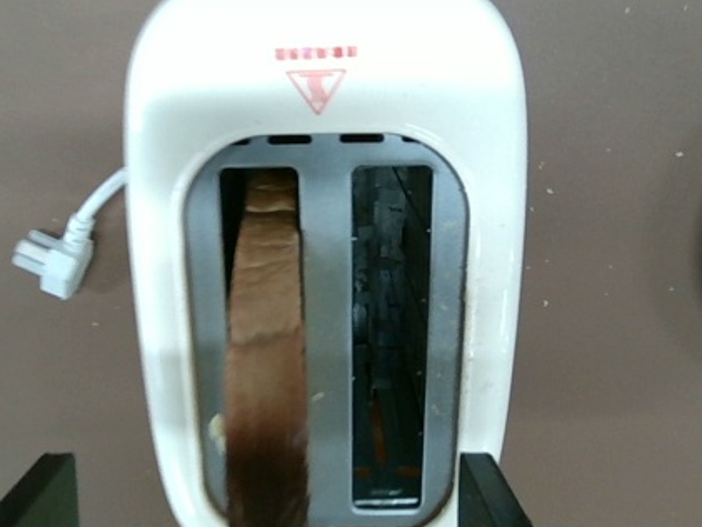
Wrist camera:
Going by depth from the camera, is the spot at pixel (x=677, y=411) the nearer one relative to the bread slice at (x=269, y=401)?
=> no
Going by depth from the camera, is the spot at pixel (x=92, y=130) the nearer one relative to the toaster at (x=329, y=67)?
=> no
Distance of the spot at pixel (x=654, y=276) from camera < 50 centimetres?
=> yes
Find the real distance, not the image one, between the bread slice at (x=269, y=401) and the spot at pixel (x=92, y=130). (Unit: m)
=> 0.251 metres
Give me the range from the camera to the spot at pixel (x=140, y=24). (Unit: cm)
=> 32.4 centimetres
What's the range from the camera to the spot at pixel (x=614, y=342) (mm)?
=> 403 millimetres
